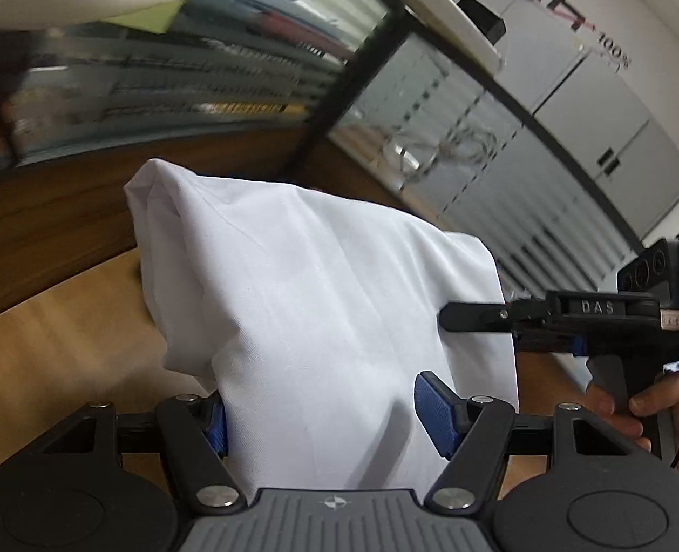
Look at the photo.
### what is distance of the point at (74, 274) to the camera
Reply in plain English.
Depth: 12.7 inches.

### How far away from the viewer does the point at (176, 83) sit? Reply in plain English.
10.8 inches, roughly.

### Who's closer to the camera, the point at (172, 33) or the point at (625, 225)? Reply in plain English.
Should be the point at (172, 33).

